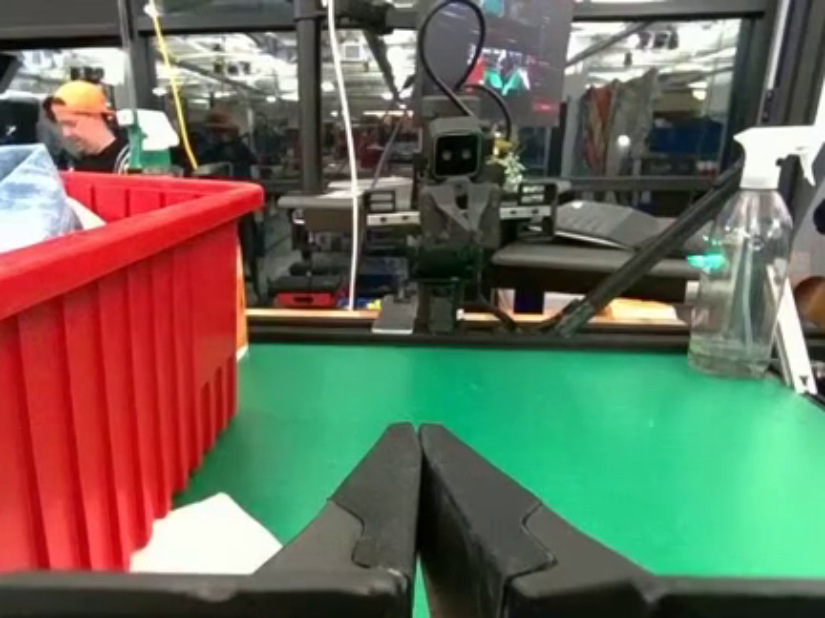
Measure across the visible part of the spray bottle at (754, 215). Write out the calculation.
Actual span: about 25.8 cm
Endpoints: (713, 373), (777, 128)
Span in the image = sqrt((777 - 713)^2 + (373 - 128)^2) = 253 px
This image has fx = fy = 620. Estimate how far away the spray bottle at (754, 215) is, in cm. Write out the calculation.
Depth = focal length * actual span / span in the image = 620 * 25.8 / 253 = 63.2 cm
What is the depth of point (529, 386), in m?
0.65
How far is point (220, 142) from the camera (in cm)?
335.7
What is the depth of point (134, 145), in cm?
64.0
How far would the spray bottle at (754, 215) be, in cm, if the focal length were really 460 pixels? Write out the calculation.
Depth = focal length * actual span / span in the image = 460 * 25.8 / 253 = 46.9 cm
